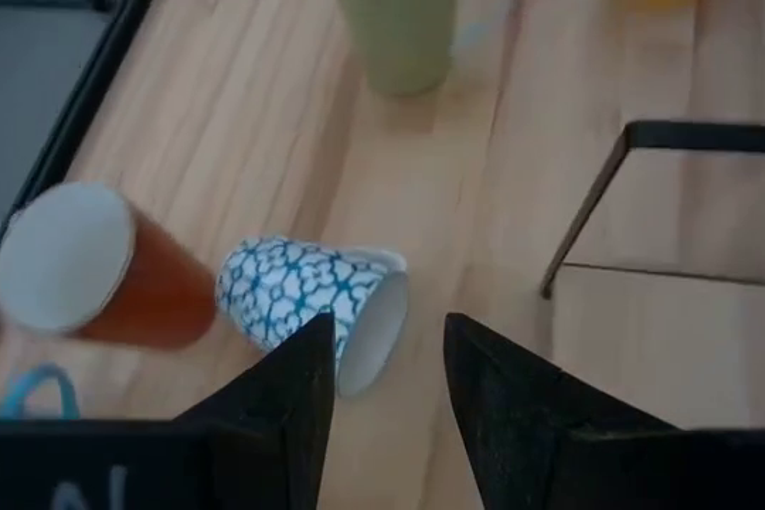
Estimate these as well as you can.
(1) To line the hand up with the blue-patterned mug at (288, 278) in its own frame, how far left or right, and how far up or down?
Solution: left by 0.049 m; down by 0.043 m
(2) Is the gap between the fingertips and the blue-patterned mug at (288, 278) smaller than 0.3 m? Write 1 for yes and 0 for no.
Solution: 1
